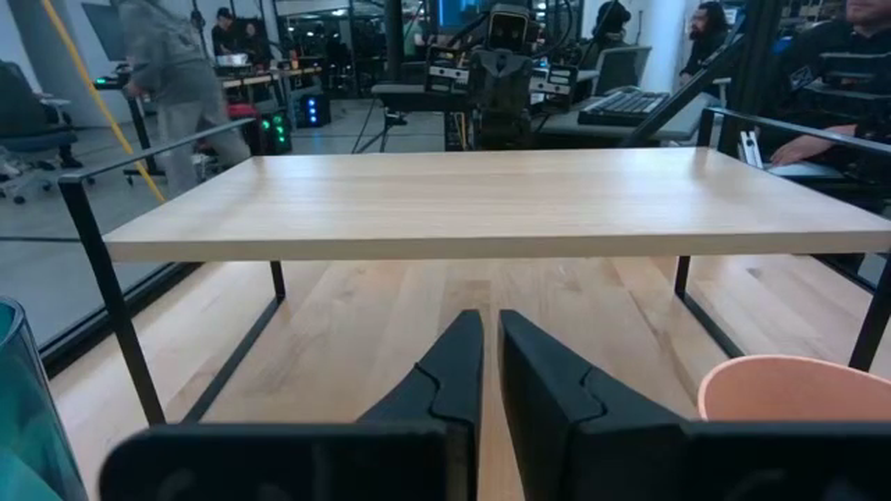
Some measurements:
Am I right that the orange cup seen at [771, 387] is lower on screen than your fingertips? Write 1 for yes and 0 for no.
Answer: 1.
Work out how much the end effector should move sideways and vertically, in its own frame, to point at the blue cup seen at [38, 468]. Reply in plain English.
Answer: The sideways and vertical offset from the gripper's axis to the blue cup seen at [38, 468] is 146 millimetres to the left and 62 millimetres down.
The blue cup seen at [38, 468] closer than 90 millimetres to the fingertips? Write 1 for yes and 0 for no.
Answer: 0
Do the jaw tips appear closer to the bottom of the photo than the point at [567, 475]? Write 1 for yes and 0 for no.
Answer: 0.
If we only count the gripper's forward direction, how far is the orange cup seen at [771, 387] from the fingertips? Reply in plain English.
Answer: 35 millimetres or so.
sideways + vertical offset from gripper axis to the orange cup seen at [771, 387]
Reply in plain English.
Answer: Move 103 millimetres to the right and 42 millimetres down.
